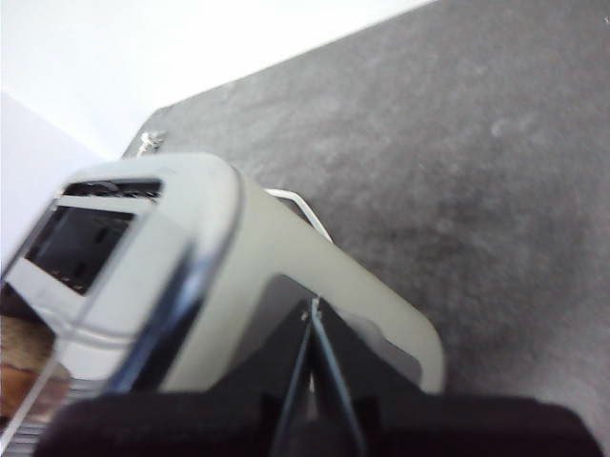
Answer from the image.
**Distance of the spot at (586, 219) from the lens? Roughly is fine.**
10 in

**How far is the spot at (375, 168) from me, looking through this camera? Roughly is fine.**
15 in

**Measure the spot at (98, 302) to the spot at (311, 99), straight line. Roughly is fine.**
17 in

